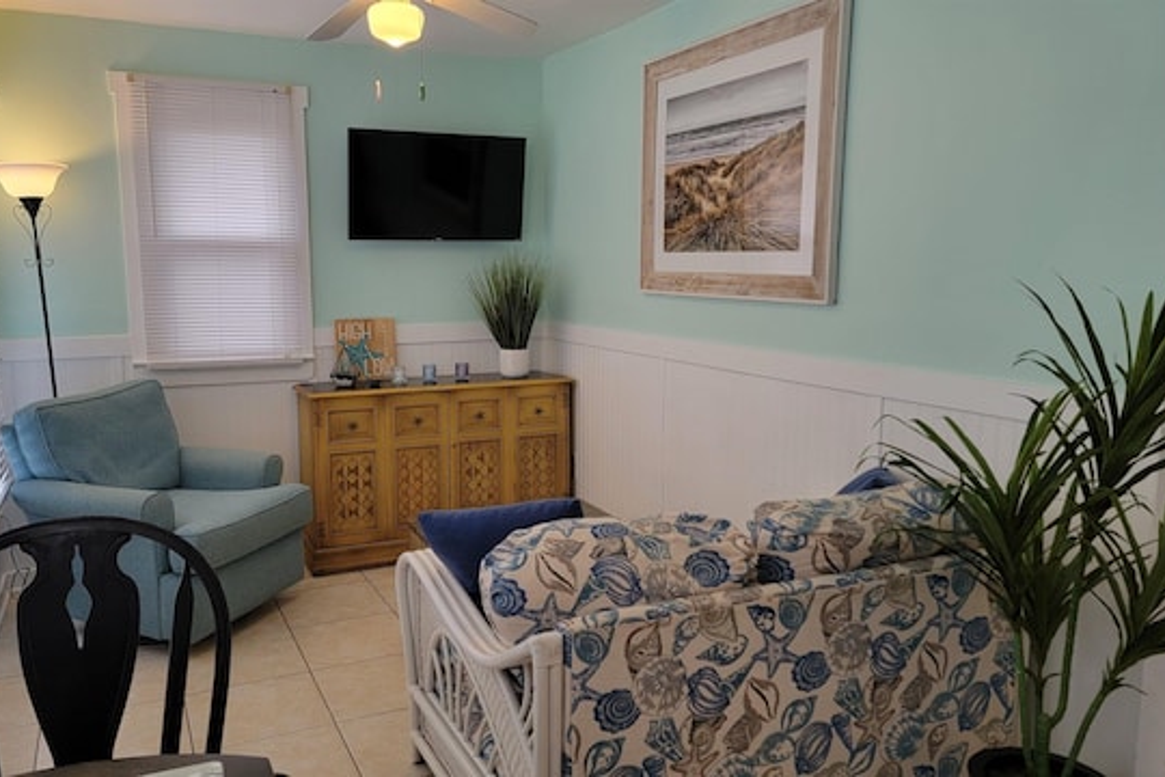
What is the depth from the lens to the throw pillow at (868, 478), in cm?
253.7
